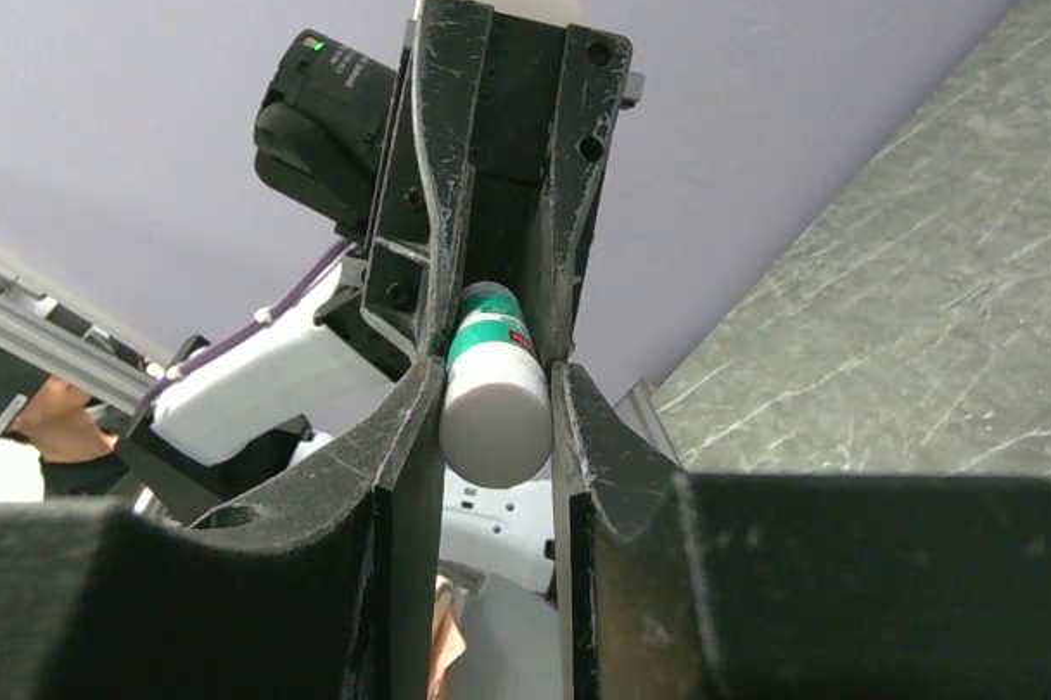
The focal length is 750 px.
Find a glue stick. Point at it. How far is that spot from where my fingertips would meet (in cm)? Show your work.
Where the fingertips would meet: pixel (506, 376), depth: about 14.9 cm
Glue stick: pixel (498, 407), depth: about 12.3 cm
Ahead = object depth - fingertip depth = 12.3 - 14.9 = -2.6 cm
Right of the fingertips: about 0.0 cm
Down from the fingertips: about 0.2 cm
Distance = sqrt(ahead^2 + right^2 + down^2) = sqrt((-2.6)^2 + 0.0^2 + 0.2^2) = 2.6 cm
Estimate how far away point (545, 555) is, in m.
0.504
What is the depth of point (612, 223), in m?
0.769
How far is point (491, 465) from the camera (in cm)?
12.5
